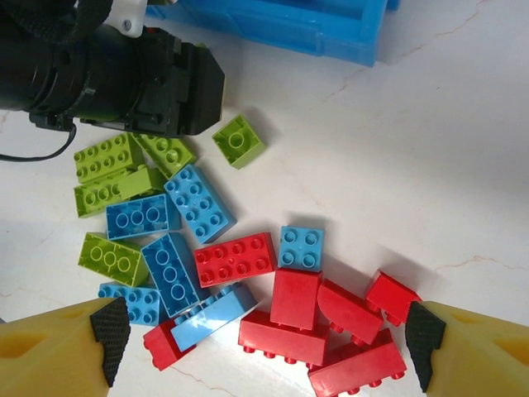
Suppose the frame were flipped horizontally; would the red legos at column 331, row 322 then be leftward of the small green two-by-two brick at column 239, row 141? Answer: Yes
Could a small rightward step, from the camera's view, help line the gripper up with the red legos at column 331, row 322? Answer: Yes
